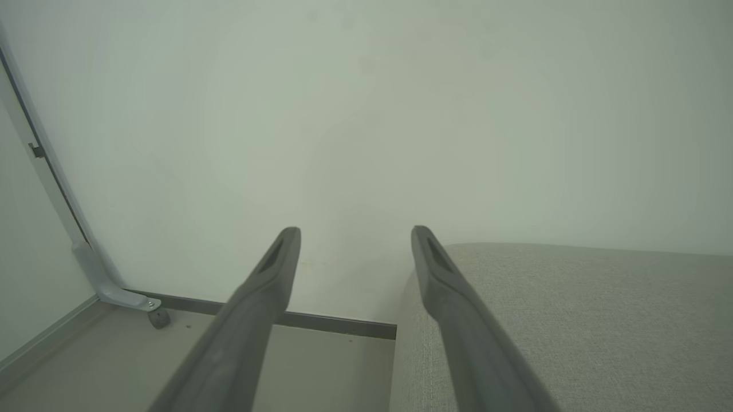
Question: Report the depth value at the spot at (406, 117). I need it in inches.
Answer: 17.5

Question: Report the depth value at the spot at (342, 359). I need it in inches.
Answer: 25.6

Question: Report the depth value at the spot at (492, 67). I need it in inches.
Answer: 15.2

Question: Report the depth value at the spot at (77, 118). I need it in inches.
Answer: 22.5

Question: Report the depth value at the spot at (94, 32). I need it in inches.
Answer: 18.9

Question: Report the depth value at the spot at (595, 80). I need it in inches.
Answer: 14.4

